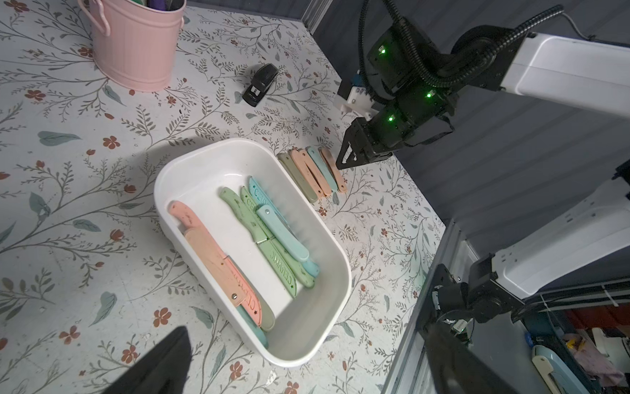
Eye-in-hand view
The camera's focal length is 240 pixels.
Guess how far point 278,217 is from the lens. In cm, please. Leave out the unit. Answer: 35.3
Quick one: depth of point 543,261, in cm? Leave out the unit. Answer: 37.2
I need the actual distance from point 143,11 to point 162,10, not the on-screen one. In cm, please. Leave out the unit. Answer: 2.1
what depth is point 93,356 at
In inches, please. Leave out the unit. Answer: 7.9
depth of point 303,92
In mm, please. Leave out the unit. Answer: 571
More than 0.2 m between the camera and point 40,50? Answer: yep
